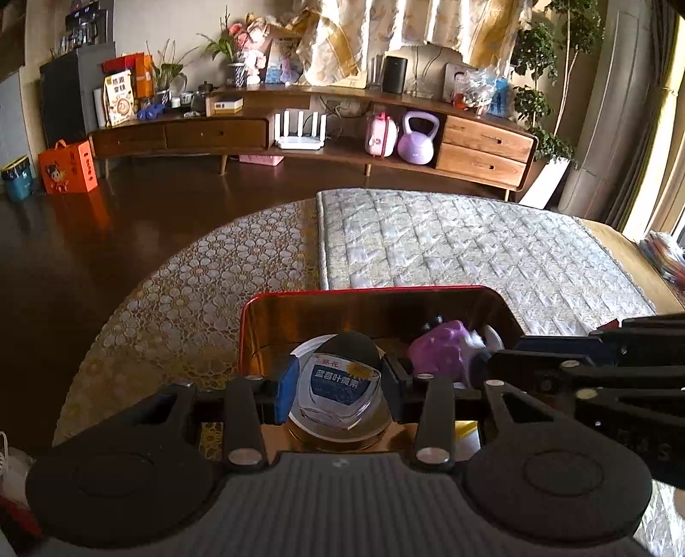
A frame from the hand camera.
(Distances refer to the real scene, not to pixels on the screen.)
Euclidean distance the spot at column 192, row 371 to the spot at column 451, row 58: 189 cm.
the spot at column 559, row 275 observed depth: 36 cm.
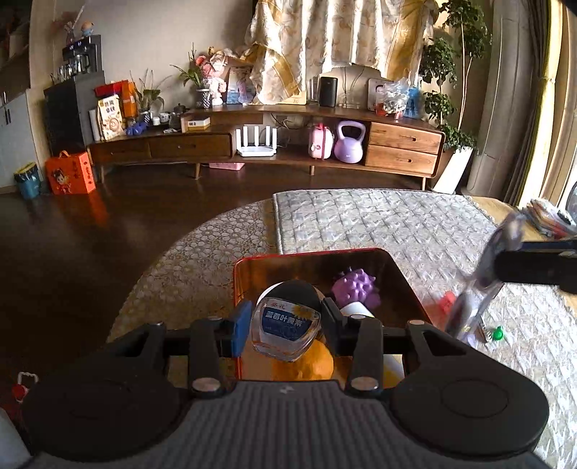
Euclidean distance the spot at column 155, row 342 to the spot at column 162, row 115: 203 cm.
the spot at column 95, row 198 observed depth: 158 cm.
